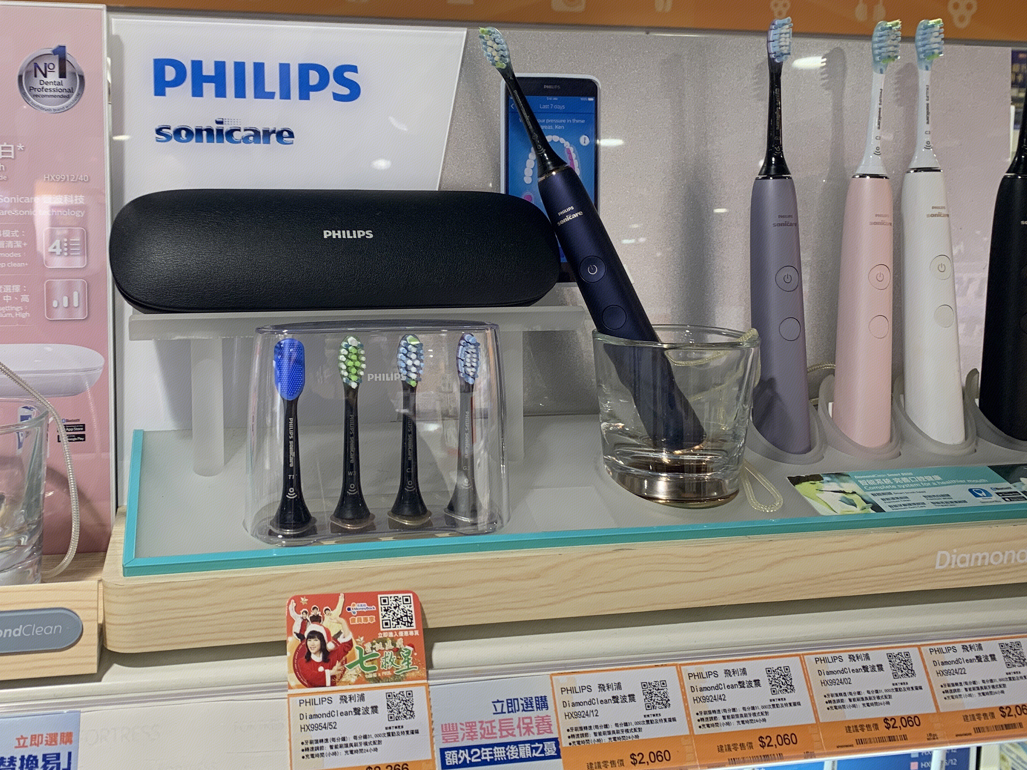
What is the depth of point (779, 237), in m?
0.602
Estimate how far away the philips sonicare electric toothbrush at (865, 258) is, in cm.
62.8
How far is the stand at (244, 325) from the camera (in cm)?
57.0
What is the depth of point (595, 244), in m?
0.576
